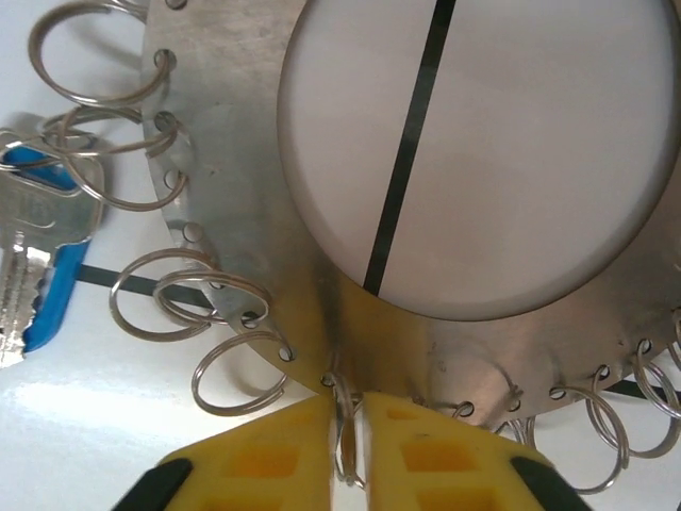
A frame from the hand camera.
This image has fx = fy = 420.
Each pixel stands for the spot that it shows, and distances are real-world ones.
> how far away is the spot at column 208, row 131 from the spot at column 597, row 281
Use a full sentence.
The distance of the spot at column 597, row 281 from the spot at column 208, row 131 is about 9.4 cm.
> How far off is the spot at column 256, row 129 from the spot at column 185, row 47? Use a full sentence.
Between the spot at column 185, row 47 and the spot at column 256, row 129, the distance is 2.1 cm.
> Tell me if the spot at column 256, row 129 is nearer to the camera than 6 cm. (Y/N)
N.
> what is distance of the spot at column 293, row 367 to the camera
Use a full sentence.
Measured from the camera, the spot at column 293, row 367 is 9.7 cm away.
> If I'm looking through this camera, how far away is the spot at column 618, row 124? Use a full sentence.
From where the picture was taken, the spot at column 618, row 124 is about 9.2 cm away.
